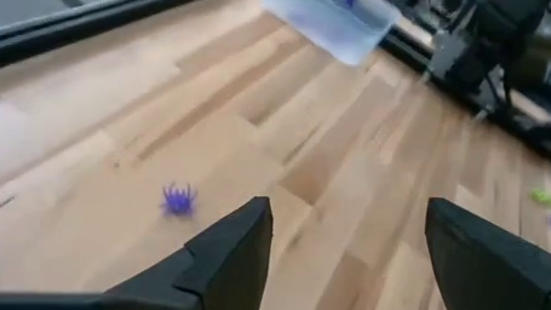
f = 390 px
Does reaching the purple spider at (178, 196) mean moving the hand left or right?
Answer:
Left for the purple spider at (178, 196).
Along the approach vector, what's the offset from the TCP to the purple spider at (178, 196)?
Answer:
Approx. 0.179 m.
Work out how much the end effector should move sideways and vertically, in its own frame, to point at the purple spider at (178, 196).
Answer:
You'd move 0.120 m left and 0.084 m down.
